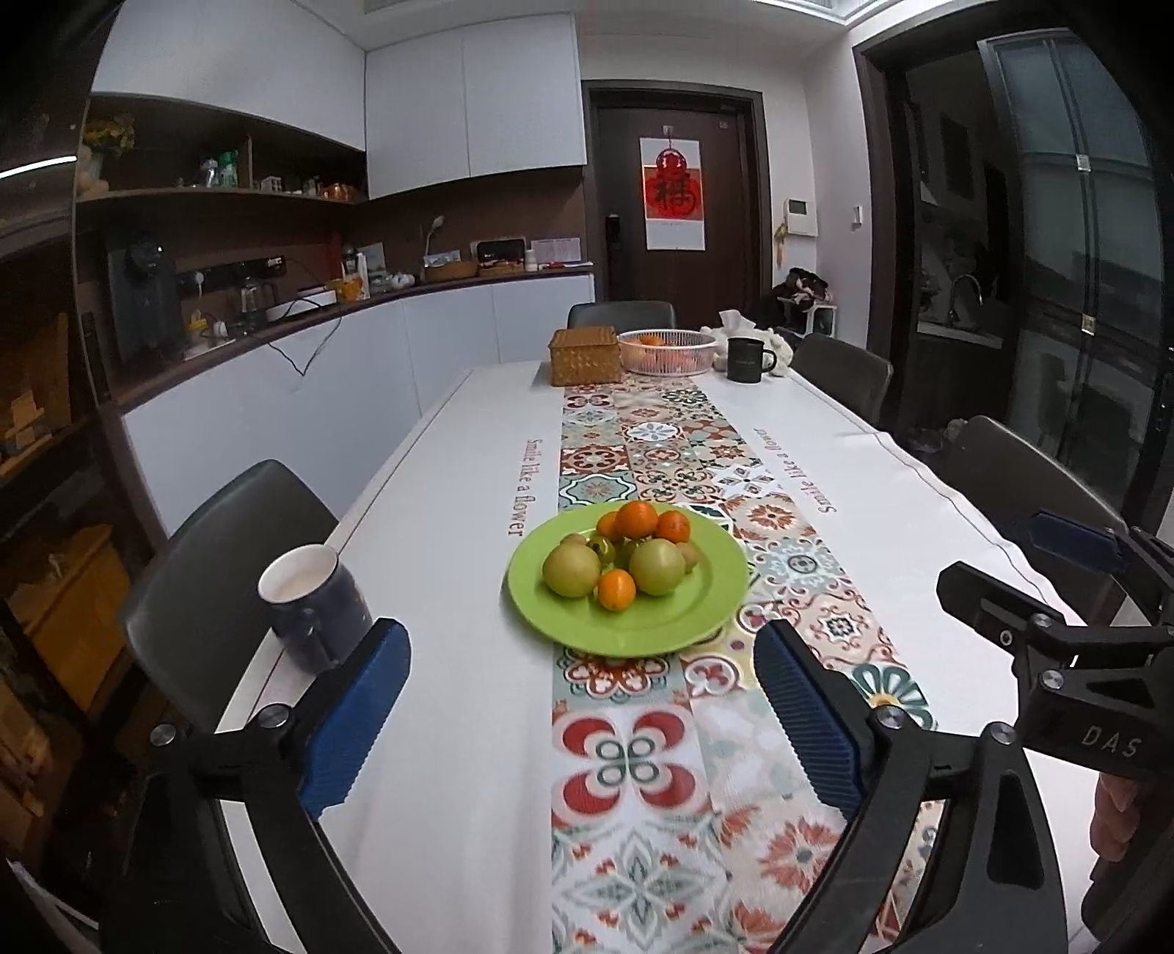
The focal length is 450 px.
width across the green fruit at <658, 564> = 1.8 inches
estimated depth of the green plate = 14.1 inches
which farther the dark blue mug at <320, 610> vs the green fruit at <658, 564> = the green fruit
real distance the green plate at <658, 624> to the green fruit at <658, 564> = 2.0 inches
